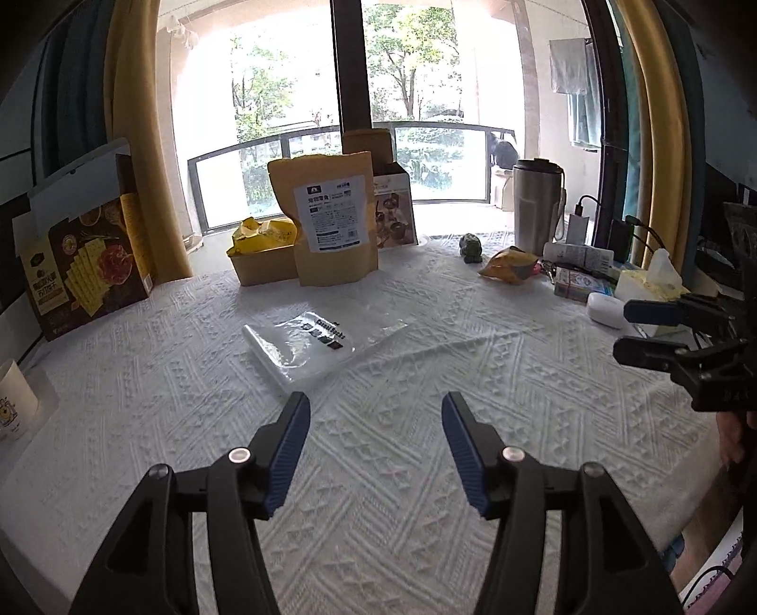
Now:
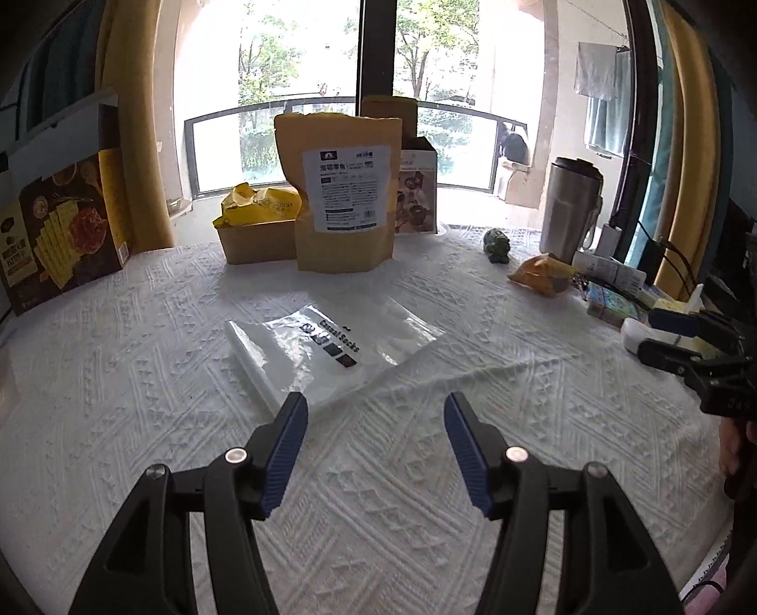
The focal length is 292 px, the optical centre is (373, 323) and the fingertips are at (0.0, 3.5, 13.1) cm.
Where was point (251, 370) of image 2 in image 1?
[264, 358]
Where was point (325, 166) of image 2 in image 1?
[312, 199]
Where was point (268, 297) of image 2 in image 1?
[276, 308]
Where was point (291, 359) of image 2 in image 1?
[294, 348]
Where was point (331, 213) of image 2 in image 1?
[321, 236]
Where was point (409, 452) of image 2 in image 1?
[380, 405]
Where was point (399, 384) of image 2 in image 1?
[375, 359]
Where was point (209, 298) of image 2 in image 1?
[228, 313]
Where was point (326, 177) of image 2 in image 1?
[313, 207]
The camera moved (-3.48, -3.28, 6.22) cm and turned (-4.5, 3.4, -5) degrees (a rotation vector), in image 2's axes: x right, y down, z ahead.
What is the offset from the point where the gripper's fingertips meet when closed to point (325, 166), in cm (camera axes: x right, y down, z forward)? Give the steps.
Same point in image 1: (312, 199)
Lens distortion: large, but it has little effect on this depth
Without the rotation = (312, 199) rotated by (4.5, -3.4, 5) degrees = (304, 163)
Disparity in x = 304 - 325 = -21 px
Pixels from centre = 304 - 373 = -69 px
Depth = (focal length * move right - pixels from centre * move ahead) / disparity = (292 * (-3.48) - (-69) * 6.22) / (-21) = (-1016.16 - (-429.18)) / (-21) = -586.98 / (-21) = 28.0 cm
Right of the camera ~ -5.3 cm
Down from the camera ~ -16.9 cm
From the fingertips = (right, down, depth) - fingertips = (-5.3, -16.9, 28.0) - (0.0, 3.5, 13.1) = (-5.3, -20.4, 14.9) cm
Between the fingers? no
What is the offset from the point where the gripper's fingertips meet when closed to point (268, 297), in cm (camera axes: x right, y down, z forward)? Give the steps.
Same point in image 1: (276, 308)
Lens distortion: small
Without the rotation = (276, 308) rotated by (4.5, -3.4, 5) degrees = (258, 275)
Disparity in y = 275 - 297 = -22 px
Pixels from centre = 275 - 323 = -48 px
Depth = (focal length * move down - pixels from centre * move ahead) / disparity = (292 * (-3.28) - (-48) * 6.22) / (-22) = (-957.76 - (-298.56)) / (-22) = -659.2 / (-22) = 30.0 cm
Right of the camera ~ -11.4 cm
Down from the camera ~ -2.8 cm
From the fingertips = (right, down, depth) - fingertips = (-11.4, -2.8, 30.0) - (0.0, 3.5, 13.1) = (-11.4, -6.3, 16.9) cm
Between the fingers? no
